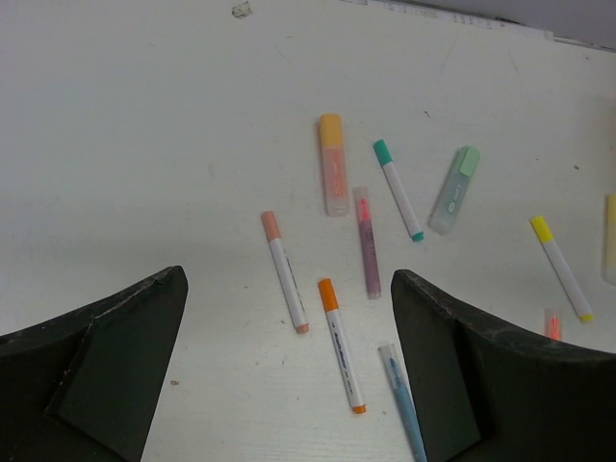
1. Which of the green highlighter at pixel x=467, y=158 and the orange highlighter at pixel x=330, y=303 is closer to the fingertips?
The orange highlighter
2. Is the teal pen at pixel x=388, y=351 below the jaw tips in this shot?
Yes
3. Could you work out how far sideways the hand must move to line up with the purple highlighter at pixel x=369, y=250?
Right by 0.074 meters
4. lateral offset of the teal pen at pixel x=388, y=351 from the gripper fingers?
Right by 0.087 meters
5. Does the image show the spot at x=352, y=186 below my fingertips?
No
